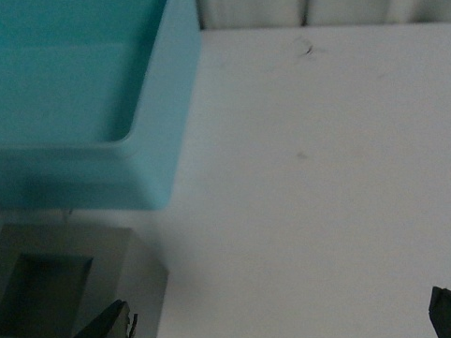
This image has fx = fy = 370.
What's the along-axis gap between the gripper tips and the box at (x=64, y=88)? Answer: I'd say 35.3 centimeters.
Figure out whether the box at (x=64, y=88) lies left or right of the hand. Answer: left
